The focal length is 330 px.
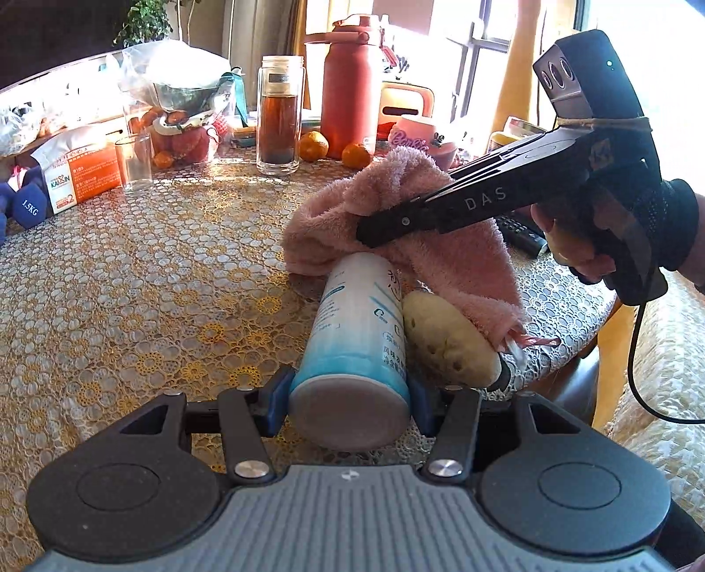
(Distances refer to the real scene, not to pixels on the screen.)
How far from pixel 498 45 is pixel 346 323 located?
2.945m

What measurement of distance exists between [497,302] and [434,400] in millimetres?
90

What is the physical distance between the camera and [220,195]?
1.255ft

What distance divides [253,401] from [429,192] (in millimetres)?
151

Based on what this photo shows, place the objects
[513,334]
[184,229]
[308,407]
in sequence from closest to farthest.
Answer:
1. [308,407]
2. [513,334]
3. [184,229]

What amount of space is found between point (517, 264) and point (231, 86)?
48.2cm

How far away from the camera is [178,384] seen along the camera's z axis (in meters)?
0.175

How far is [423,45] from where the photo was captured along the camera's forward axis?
1.718 metres

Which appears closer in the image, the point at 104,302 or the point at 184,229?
the point at 104,302

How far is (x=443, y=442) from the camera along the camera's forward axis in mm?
68

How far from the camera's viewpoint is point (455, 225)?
0.521ft

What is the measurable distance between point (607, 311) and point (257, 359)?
373 mm

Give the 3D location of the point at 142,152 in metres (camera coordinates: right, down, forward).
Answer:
(-0.288, -0.197, 0.364)

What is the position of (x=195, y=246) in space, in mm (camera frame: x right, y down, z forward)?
(-146, -45, 288)

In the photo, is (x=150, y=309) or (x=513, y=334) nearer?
(x=513, y=334)

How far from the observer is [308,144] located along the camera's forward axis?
0.484 meters

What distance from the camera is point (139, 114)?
1.290ft

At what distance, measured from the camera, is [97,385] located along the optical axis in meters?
0.160

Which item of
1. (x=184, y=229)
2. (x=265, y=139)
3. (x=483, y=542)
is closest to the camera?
(x=483, y=542)

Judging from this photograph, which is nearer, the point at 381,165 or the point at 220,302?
the point at 381,165

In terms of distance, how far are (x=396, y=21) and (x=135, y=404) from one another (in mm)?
2528

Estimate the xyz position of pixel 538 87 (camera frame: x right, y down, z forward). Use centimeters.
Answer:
(59.6, -65.1, 76.3)

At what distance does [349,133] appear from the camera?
50.1cm
